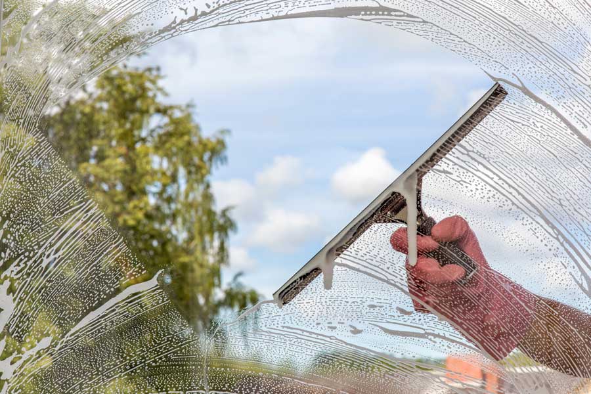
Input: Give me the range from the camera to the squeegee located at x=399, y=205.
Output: It's 82.0 cm away.
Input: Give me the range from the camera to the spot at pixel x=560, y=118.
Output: It's 83.5 cm away.
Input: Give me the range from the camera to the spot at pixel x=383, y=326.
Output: It's 83.6 cm away.
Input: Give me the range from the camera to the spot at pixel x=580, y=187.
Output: It's 83.2 cm away.
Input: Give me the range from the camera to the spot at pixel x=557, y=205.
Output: It's 83.2 cm away.
